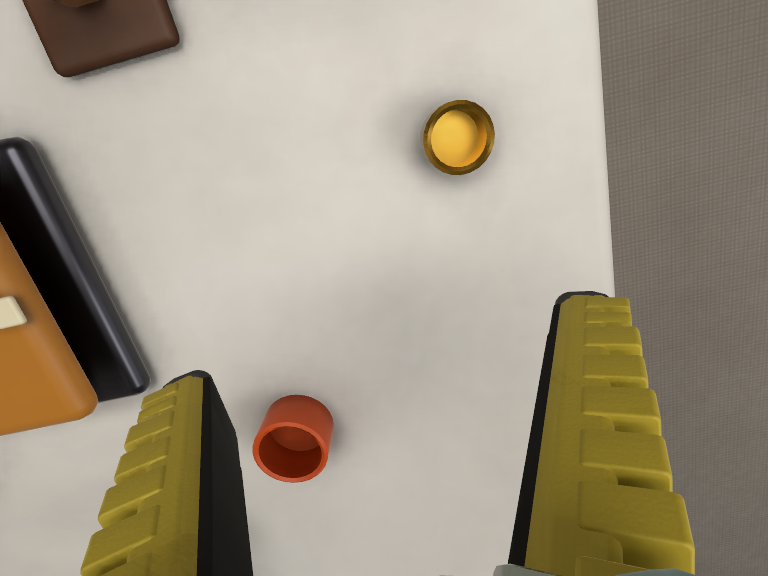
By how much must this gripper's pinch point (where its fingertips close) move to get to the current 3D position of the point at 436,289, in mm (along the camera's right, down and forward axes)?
(33, -26, 135)

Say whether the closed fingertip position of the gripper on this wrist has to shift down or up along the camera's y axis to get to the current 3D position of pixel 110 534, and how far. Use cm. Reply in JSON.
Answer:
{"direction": "down", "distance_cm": 1.8}

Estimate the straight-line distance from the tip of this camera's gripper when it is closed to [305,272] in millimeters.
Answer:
146

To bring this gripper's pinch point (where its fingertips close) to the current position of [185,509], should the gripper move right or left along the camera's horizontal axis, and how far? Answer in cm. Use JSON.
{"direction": "left", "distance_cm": 3.8}

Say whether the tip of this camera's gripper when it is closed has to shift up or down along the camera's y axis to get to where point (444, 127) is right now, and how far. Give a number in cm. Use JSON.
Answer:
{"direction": "up", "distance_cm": 11.5}

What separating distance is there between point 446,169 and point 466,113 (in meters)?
0.038

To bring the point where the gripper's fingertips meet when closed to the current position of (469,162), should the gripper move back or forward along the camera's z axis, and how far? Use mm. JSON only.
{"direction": "forward", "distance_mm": 87}

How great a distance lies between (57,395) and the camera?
0.794ft

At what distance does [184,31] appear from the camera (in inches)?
8.85

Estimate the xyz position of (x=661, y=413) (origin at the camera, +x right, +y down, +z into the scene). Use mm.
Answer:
(769, 348, 1190)

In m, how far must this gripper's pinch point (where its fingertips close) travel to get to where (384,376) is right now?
0.162

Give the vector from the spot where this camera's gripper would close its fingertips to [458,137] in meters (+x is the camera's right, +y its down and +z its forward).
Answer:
(0.041, -0.110, 0.100)

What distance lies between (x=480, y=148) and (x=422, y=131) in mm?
32

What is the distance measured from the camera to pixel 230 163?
0.813 feet

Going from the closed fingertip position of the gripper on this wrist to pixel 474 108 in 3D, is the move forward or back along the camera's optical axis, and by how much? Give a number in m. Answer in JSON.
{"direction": "forward", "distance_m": 0.072}

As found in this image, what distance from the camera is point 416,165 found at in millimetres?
246

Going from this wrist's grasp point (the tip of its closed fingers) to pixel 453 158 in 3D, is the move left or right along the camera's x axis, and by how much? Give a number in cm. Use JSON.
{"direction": "right", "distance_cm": 3.9}

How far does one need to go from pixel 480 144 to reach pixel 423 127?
0.104ft

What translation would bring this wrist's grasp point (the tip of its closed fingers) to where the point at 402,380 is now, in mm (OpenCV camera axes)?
(13, 37, 159)

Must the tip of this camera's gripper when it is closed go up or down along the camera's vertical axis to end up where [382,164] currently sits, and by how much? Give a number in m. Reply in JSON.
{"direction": "up", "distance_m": 0.098}
